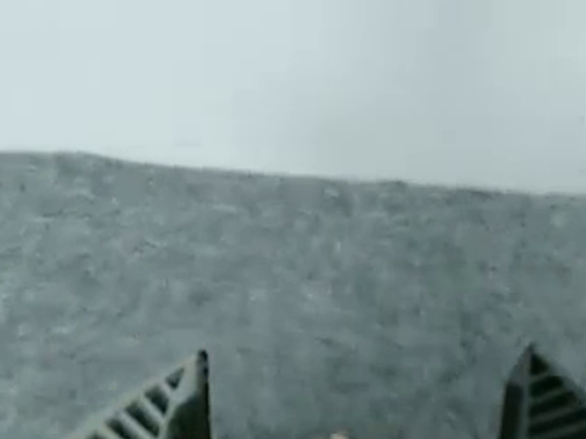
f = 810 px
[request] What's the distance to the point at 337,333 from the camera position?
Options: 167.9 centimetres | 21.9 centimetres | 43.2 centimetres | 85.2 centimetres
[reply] 21.9 centimetres
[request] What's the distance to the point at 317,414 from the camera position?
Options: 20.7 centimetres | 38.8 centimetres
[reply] 20.7 centimetres
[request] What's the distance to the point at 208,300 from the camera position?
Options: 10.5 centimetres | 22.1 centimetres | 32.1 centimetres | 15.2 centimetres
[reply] 22.1 centimetres
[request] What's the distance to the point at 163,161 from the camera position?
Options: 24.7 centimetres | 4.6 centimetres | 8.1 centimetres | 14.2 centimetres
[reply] 24.7 centimetres
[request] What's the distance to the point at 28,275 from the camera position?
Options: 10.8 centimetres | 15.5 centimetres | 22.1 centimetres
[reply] 22.1 centimetres
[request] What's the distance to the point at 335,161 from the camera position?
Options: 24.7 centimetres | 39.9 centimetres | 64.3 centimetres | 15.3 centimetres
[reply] 24.7 centimetres
